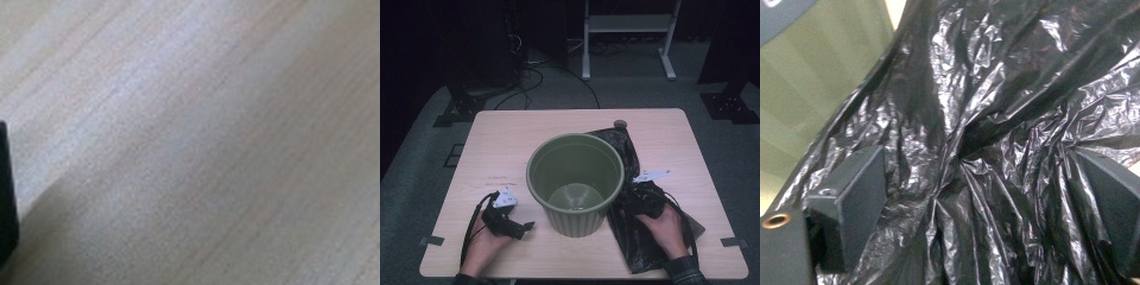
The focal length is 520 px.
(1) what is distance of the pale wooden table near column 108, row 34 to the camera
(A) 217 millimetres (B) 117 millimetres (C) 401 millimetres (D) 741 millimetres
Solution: (B) 117 millimetres
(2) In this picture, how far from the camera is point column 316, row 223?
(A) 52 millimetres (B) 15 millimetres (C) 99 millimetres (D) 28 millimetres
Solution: (C) 99 millimetres
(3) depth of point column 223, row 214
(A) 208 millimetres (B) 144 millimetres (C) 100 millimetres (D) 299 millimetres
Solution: (C) 100 millimetres
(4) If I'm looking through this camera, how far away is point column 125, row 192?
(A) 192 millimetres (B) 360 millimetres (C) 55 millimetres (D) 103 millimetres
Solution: (D) 103 millimetres
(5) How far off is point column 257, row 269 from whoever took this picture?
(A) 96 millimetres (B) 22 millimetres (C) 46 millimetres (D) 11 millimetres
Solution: (A) 96 millimetres
